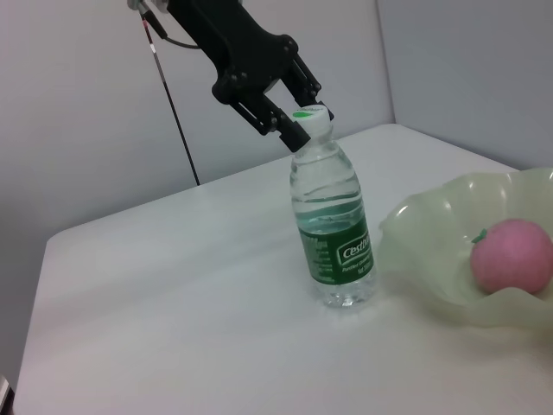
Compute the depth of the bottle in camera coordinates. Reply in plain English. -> About 42.5 cm from the camera.
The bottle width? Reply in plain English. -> Maybe 5.8 cm.
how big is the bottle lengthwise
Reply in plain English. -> Best guess, 18.3 cm.
